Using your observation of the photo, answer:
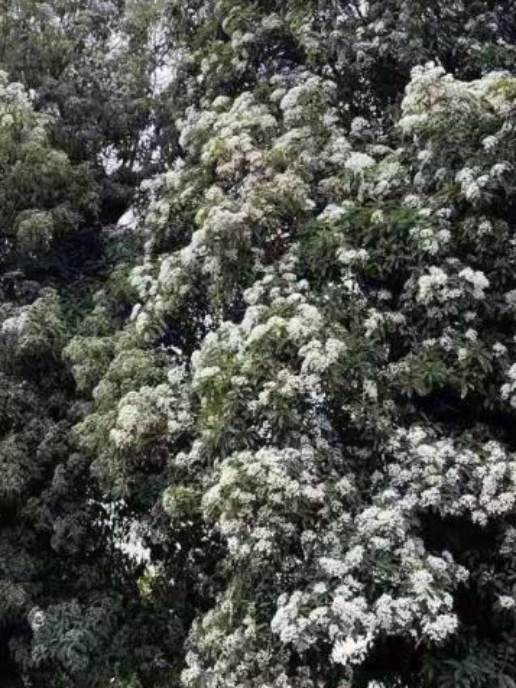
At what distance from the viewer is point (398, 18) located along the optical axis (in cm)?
1185

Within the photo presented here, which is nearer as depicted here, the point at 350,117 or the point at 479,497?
the point at 479,497

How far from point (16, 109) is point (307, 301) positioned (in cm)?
451

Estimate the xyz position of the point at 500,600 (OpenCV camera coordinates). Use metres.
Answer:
(1.87, 1.98, 9.30)

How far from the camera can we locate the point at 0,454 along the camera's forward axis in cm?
1210

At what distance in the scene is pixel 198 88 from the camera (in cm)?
1352

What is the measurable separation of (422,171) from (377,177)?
16.4 inches

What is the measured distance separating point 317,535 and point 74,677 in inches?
186

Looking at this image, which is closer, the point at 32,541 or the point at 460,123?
the point at 460,123

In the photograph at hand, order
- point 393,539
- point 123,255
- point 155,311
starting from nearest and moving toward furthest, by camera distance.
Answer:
point 393,539 < point 155,311 < point 123,255

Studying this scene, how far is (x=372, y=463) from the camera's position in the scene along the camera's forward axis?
991 centimetres

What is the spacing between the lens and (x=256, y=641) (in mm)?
9317

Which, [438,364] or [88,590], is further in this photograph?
[88,590]

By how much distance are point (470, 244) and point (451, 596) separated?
306cm

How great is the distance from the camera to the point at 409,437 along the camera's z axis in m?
9.65

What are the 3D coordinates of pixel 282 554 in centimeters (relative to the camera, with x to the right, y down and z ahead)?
(19, 157, 912)

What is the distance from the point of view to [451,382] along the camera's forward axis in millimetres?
9689

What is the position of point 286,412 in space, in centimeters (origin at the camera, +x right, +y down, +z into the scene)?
(22, 52, 924)

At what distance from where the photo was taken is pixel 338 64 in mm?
12187

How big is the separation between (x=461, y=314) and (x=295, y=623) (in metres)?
2.93

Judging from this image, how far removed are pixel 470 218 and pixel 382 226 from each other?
2.46 ft

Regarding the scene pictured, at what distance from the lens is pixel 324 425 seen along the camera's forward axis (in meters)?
9.69

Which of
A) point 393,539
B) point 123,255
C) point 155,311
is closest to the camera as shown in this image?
point 393,539
